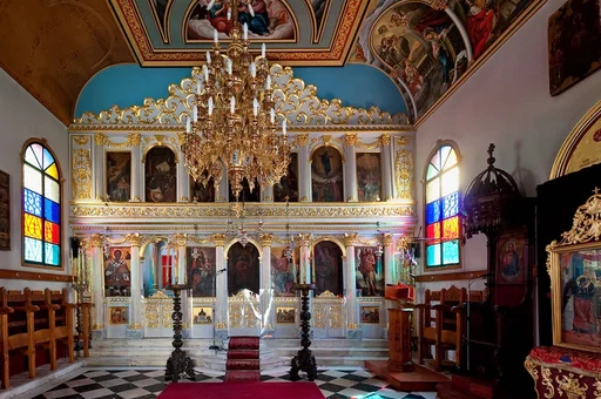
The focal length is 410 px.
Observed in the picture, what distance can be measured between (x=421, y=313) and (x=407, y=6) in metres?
6.69

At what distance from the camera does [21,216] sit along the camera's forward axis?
8.86 m

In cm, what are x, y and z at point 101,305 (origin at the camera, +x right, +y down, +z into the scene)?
(-516, 276, 1073)

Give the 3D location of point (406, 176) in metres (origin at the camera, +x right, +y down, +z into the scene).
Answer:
(2.92, -0.63, 11.38)

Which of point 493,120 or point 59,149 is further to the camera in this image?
point 59,149

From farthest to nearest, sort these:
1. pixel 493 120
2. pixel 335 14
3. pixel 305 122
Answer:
1. pixel 305 122
2. pixel 335 14
3. pixel 493 120

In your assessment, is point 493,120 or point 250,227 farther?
point 250,227

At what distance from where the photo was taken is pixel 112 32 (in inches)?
391

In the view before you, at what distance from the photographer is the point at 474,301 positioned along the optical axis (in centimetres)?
780

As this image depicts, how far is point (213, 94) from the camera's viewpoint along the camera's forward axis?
6.10 m

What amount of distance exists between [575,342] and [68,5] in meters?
10.8

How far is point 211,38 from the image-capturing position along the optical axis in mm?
10615

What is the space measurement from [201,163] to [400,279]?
22.2ft

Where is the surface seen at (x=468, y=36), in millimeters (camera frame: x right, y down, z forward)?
(3309, -3191, 8173)

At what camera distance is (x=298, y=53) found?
36.4 ft

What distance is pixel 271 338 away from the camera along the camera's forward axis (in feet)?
35.1

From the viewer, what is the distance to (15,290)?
27.2 ft

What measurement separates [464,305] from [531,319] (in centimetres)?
140

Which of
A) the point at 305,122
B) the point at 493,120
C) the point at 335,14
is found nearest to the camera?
the point at 493,120

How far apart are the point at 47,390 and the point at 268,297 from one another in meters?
5.16

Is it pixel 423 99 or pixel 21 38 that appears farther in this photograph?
pixel 423 99

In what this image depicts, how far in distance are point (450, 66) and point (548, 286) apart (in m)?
5.35

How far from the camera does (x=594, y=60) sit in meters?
5.15
